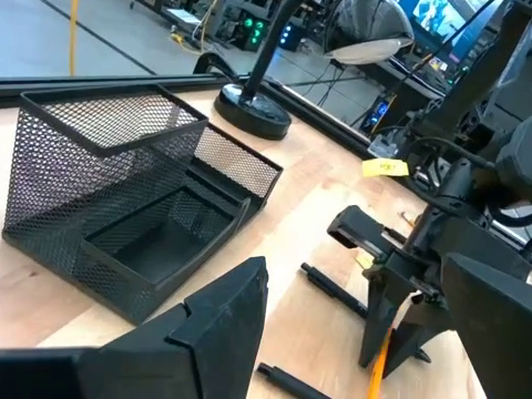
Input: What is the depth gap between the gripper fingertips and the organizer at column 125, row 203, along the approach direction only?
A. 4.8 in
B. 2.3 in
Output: A.
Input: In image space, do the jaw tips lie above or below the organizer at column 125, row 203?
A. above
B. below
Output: B.
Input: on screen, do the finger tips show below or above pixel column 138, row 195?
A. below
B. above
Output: A.
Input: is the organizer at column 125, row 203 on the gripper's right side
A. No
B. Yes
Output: A.
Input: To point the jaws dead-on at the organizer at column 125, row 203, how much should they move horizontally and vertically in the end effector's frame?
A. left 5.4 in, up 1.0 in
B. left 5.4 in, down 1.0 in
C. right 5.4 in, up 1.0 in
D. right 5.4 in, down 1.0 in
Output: B.
